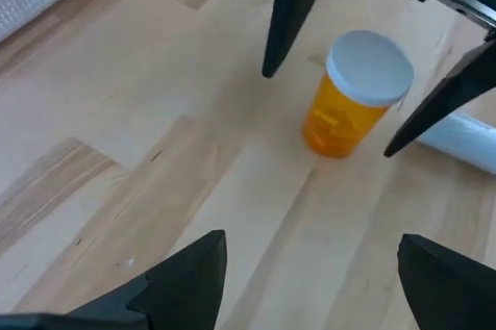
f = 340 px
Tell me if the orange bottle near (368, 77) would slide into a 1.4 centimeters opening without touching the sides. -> No.
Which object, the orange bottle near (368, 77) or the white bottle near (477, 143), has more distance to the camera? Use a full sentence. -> Of the orange bottle near (368, 77) and the white bottle near (477, 143), the one sitting further away is the white bottle.
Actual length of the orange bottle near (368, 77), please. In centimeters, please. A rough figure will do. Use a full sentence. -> The physical length of the orange bottle near (368, 77) comes to roughly 7 centimeters.
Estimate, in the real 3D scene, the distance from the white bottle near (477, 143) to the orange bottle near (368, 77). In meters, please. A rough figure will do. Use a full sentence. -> The segment joining the white bottle near (477, 143) and the orange bottle near (368, 77) has a length of 0.11 meters.
